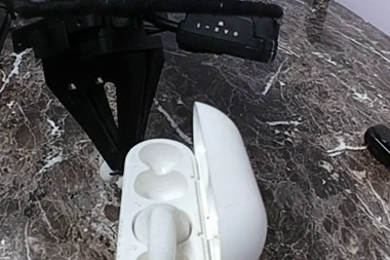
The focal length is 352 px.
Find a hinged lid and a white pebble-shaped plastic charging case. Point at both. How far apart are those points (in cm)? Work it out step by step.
Hinged lid: at (236, 195), depth ≈ 8.3 cm
White pebble-shaped plastic charging case: at (149, 211), depth ≈ 9.3 cm
Offset across the image ≈ 2.3 cm
Depth offset = 9.3 - 8.3 = 1.0 cm
Total distance = √(offset across the image² + depth offset²) = √(2.3² + 1.0²) = 2.5 cm
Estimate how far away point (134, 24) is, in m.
0.192
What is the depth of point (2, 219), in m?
0.246
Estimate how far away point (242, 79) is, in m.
0.426
